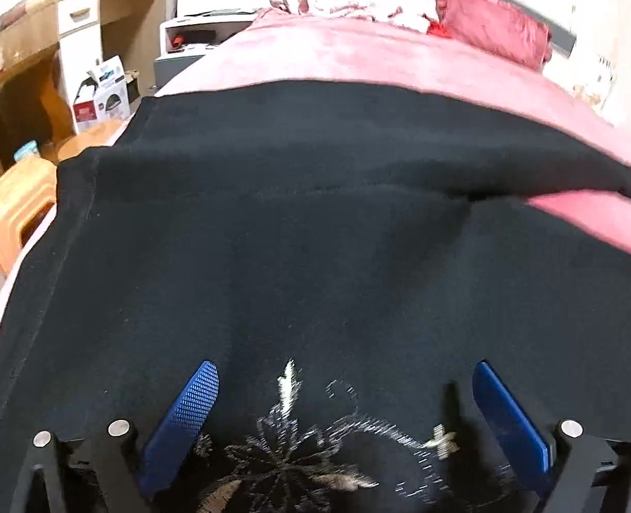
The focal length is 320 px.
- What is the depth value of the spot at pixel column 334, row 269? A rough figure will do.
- roughly 14 centimeters
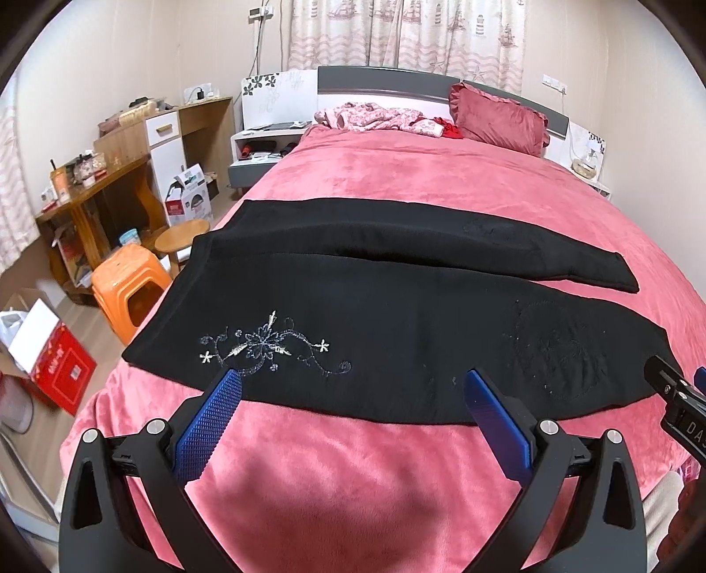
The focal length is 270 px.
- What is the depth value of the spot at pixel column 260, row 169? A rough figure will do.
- roughly 149 centimeters
